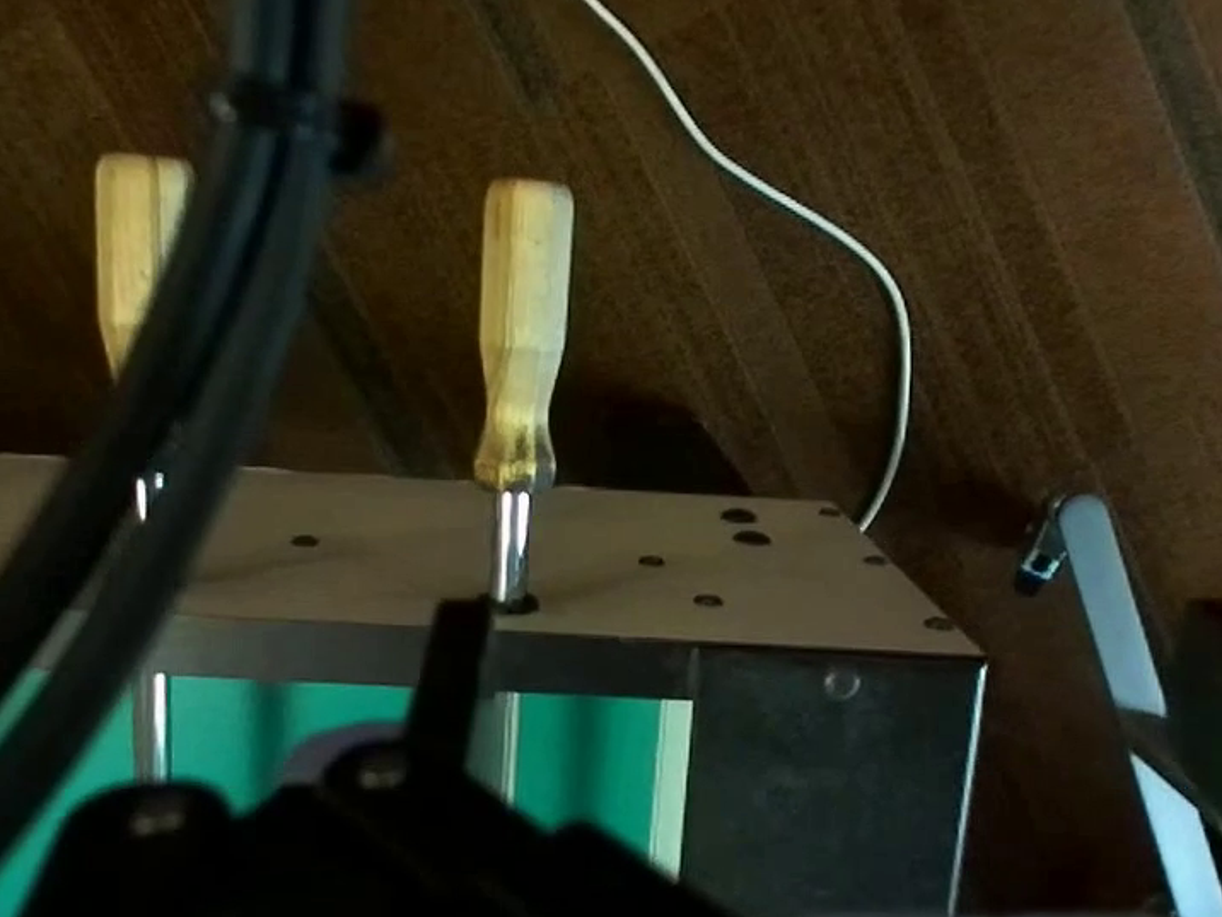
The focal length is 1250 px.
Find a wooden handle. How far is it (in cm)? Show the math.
Pixel: (526, 205)
Edge pixels: (518, 490), (529, 179)
Apparent size = √((529 - 518)² + (490 - 179)²) = 311 px
Actual size ≈ 12.3 cm
Depth = focal length · actual size / apparent size = 1250 · 12.3 / 311 = 49.4 cm
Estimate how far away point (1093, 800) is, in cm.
152.3
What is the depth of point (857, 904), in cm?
52.7
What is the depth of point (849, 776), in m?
0.52
